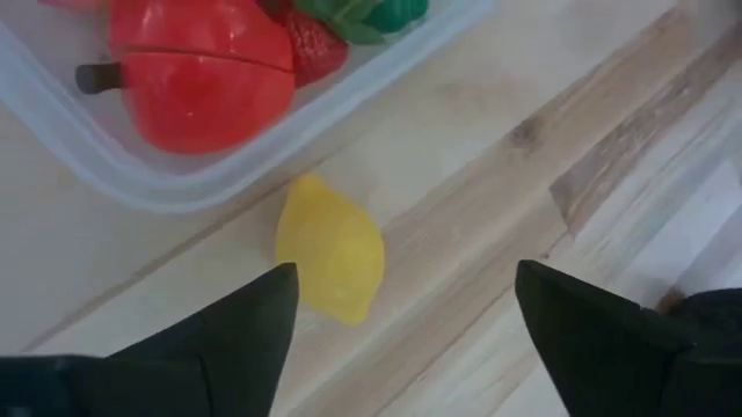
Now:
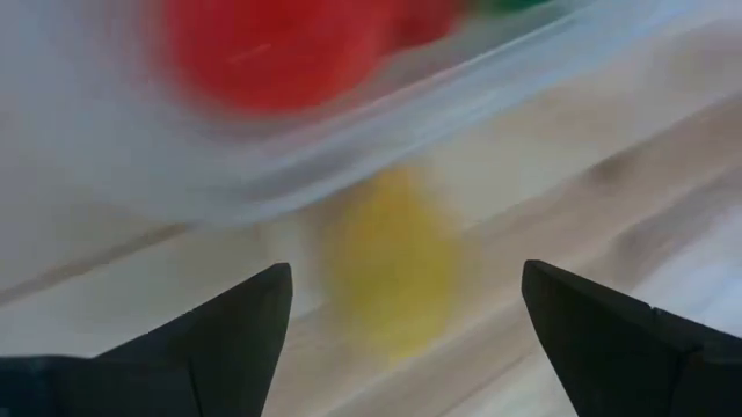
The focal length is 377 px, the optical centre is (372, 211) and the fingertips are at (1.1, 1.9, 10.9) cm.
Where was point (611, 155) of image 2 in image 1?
[528, 117]
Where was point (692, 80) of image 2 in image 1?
[585, 39]
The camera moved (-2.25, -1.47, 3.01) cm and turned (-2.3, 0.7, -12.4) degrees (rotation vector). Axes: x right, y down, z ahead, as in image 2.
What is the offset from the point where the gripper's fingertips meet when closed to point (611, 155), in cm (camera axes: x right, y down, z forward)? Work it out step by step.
In image 1: (528, 117)
Lens distortion: small
With the camera's turn undone = (528, 117) rotated by (2.3, -0.7, 12.4) degrees = (542, 137)
Disparity in x = 542 − 611 = -69 px
Pixels from centre = 542 − 372 = 170 px
Depth = (focal length × move right − pixels from centre × move ahead) ÷ disparity = (377 × (-2.25) − 170 × 3.01) ÷ (-69) = (-848.25 − 511.7) ÷ (-69) = -1359.95 ÷ (-69) = 19.7 cm
Right of the camera = (x − centre x) × depth ÷ focal length = (611 − 372) × 19.7 ÷ 377 = 12.5 cm
Down from the camera = (y − centre y) × depth ÷ focal length = (155 − 211) × 19.7 ÷ 377 = -2.9 cm
From the fingertips = (right, down, depth) − fingertips = (12.5, -2.9, 19.7) − (1.1, 1.9, 10.9) = (11.4, -4.8, 8.8) cm
Between the fingers? no
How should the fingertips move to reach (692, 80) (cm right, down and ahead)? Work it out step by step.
In image 1: (585, 39)
Lens distortion: small
With the camera's turn undone = (585, 39) rotated by (2.3, -0.7, 12.4) degrees = (616, 72)
Disparity in x = 616 − 692 = -76 px
Pixels from centre = 616 − 372 = 244 px
Depth = (focal length × move right − pixels from centre × move ahead) ÷ disparity = (377 × (-2.25) − 244 × 3.01) ÷ (-76) = (-848.25 − 734.44) ÷ (-76) = -1582.69 ÷ (-76) = 20.8 cm
Right of the camera ≈ 17.9 cm
Down from the camera ≈ -7.3 cm
From the fingertips = (right, down, depth) − fingertips = (17.9, -7.3, 20.8) − (1.1, 1.9, 10.9) = (16.8, -9.2, 9.9) cm
Between the fingers? no
